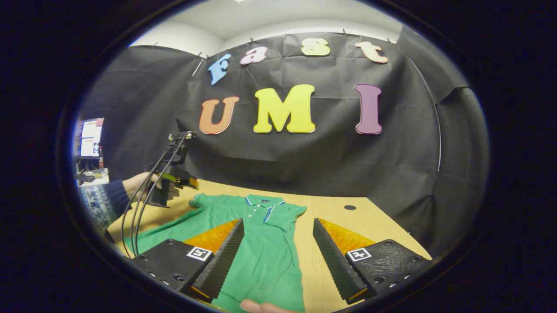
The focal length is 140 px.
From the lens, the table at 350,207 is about 51.6 cm away.
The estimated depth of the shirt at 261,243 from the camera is 31.1 cm.
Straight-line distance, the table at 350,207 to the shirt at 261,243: 40.8 cm.
